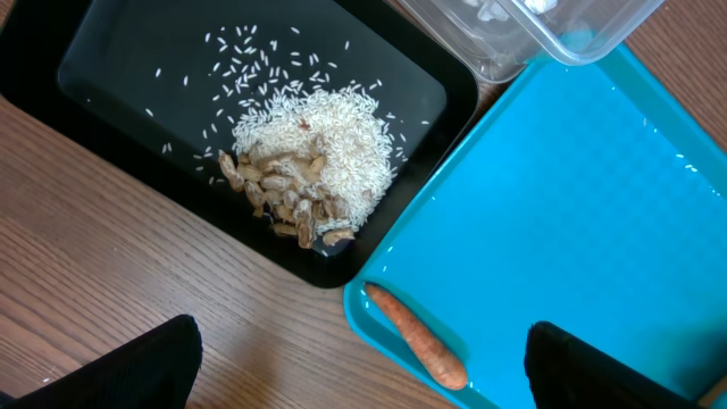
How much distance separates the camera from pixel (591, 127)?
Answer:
In camera coordinates, pixel (591, 127) has a depth of 29.6 cm.
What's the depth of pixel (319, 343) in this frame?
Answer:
The camera sees pixel (319, 343) at a depth of 32.6 cm.
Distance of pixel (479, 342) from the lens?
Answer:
The distance from the camera to pixel (479, 342) is 33.5 cm.
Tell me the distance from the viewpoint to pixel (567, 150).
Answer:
The camera sees pixel (567, 150) at a depth of 29.9 cm.
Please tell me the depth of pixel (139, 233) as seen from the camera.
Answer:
Pixel (139, 233) lies at roughly 29.3 cm from the camera.
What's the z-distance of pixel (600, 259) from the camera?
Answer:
Along the camera's viewing axis, pixel (600, 259) is 32.3 cm out.
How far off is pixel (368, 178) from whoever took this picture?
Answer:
The camera sees pixel (368, 178) at a depth of 28.7 cm.
